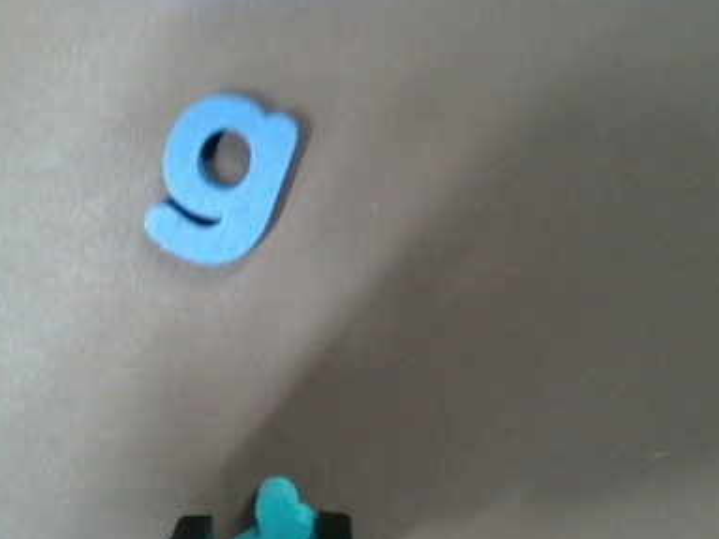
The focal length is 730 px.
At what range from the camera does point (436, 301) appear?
0.157 metres

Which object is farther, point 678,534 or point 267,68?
point 678,534

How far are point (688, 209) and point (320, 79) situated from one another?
0.269ft

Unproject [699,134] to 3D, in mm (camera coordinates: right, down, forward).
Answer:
(70, -28, 155)

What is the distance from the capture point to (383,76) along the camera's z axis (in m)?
0.148

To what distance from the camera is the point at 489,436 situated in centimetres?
16.3

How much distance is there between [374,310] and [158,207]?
50 mm

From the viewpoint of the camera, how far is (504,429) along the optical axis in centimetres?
16.3

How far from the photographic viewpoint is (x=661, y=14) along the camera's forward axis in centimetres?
15.0

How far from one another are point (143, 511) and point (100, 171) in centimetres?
7.6

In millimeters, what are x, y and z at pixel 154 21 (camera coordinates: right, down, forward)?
(-41, -49, 143)

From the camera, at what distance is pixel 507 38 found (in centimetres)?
14.9

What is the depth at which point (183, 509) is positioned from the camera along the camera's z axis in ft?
0.527

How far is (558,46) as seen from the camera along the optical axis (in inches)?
5.90

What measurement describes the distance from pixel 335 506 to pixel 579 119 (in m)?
0.099

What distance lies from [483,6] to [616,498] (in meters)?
0.112

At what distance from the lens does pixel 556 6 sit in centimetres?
14.9

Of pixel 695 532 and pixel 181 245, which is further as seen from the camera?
pixel 695 532

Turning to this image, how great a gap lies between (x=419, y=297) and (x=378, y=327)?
0.43 inches

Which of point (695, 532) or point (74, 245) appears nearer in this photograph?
point (74, 245)

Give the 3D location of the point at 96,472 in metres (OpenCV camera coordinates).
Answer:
(-0.059, 0.045, 0.157)
